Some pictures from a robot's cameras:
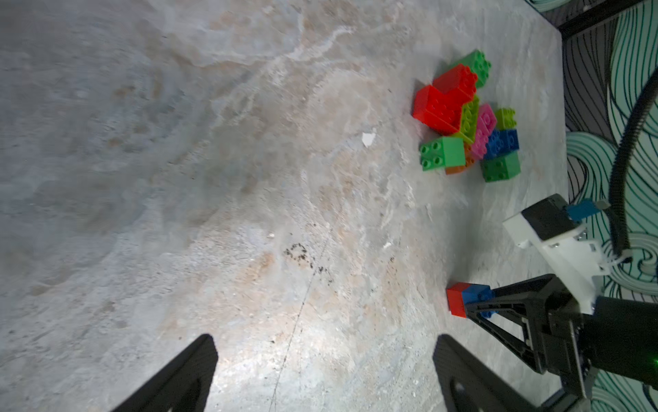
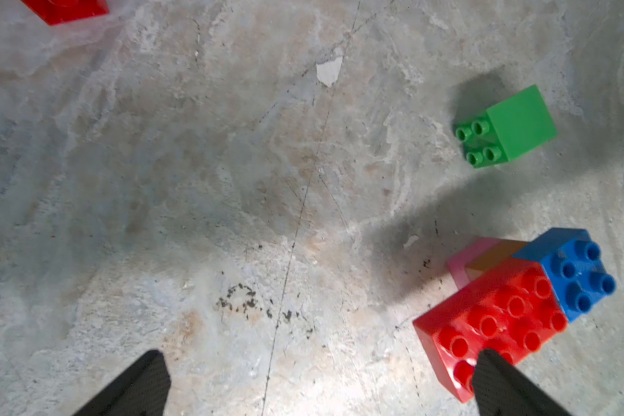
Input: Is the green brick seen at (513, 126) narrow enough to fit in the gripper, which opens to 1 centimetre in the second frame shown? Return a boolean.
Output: False
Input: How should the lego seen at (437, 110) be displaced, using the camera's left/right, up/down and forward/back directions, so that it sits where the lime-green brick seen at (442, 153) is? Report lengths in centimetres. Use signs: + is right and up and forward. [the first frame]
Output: (0.1, -5.1, -0.9)
